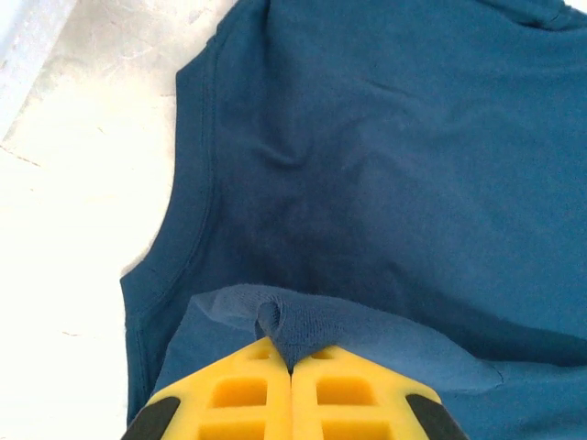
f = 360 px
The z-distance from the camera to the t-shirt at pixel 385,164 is 24.4 centimetres.
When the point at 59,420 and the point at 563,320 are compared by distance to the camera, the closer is the point at 59,420.
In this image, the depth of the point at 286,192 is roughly 23.2 centimetres.
